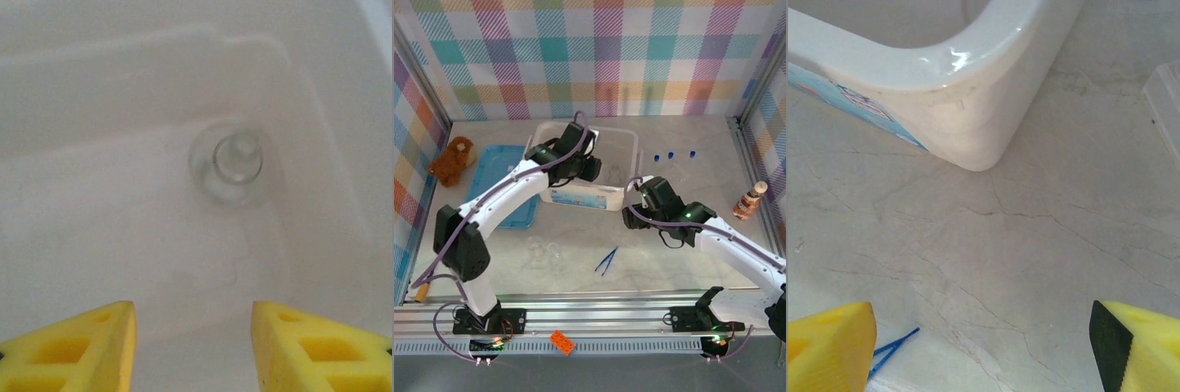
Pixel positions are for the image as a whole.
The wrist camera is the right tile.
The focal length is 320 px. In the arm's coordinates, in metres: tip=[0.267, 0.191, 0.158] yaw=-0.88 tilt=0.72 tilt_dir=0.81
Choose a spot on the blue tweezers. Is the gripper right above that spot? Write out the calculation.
Blue tweezers: pixel (893, 347)
Going straight down, the gripper lands at: (1002, 296)
Offset right in the image ~ -0.080 m
Offset up in the image ~ -0.036 m
Image right, in the arm's axes = (cos(yaw), sin(yaw)) = (cos(-0.88), sin(-0.88)) = (0.637, -0.771)
Image up, in the arm's axes = (-sin(yaw), cos(yaw)) = (0.771, 0.637)
Move = offset right * image right + offset up * image up = -0.080 * (0.637, -0.771) + (-0.036) * (0.771, 0.637) = (-0.079, 0.039) m
Goal = tip + move = (0.267, 0.191) + (-0.079, 0.039) = (0.188, 0.230) m
Distance to move = sqrt((-0.079)**2 + 0.039**2) = 0.088 m
Lined up (within 0.02 m)? 0.088 >= 0.02, so no
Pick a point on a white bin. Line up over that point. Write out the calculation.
White bin: pixel (974, 122)
Going straight down, the gripper lands at: (1002, 296)
Offset right in the image ~ -0.006 m
Offset up in the image ~ 0.082 m
Image right, in the arm's axes = (cos(yaw), sin(yaw)) = (cos(-0.88), sin(-0.88)) = (0.637, -0.771)
Image up, in the arm's axes = (-sin(yaw), cos(yaw)) = (0.771, 0.637)
Move = offset right * image right + offset up * image up = -0.006 * (0.637, -0.771) + 0.082 * (0.771, 0.637) = (0.059, 0.057) m
Goal = tip + move = (0.267, 0.191) + (0.059, 0.057) = (0.326, 0.248) m
Distance to move = sqrt(0.059**2 + 0.057**2) = 0.082 m
Lined up to begin with (within 0.02 m)? 0.082 >= 0.02, so no
